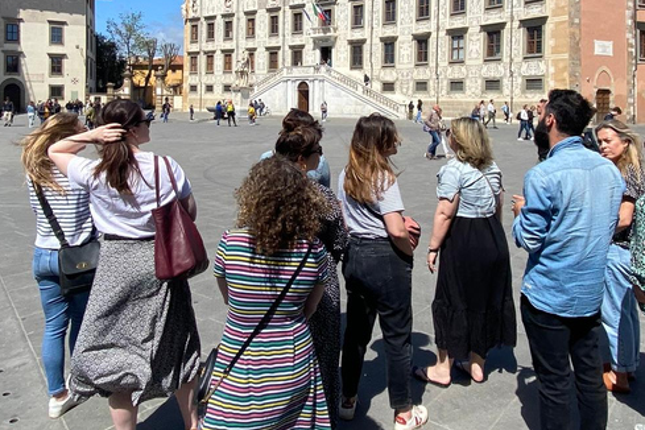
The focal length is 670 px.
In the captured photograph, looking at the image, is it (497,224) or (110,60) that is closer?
(497,224)

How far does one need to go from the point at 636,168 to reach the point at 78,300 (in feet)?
11.2

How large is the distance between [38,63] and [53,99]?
14.6 feet

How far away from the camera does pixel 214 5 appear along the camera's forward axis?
53.2 m

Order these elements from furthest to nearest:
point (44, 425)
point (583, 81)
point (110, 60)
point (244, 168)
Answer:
point (110, 60), point (583, 81), point (244, 168), point (44, 425)

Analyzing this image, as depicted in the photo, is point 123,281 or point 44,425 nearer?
point 123,281

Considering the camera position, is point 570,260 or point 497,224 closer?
point 570,260

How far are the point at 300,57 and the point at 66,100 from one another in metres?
19.7

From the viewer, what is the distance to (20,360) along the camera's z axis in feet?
15.7

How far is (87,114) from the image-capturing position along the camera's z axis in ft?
95.4

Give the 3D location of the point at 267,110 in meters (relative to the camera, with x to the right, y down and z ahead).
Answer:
(-3.86, -7.34, 46.57)

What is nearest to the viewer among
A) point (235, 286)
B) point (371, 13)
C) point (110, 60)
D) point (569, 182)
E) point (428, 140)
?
point (235, 286)

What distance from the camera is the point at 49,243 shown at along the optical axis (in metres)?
3.69

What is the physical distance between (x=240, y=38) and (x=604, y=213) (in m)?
50.8

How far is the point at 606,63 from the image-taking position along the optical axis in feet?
112

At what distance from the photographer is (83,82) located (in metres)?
53.7

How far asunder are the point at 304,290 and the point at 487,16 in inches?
1475

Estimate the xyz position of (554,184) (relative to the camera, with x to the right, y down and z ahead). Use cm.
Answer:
(105, -14, 299)

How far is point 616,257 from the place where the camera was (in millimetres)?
4006

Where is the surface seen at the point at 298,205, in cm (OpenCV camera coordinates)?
(-8, -4, 240)

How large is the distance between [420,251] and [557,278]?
4.96 meters

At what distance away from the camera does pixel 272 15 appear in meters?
49.0
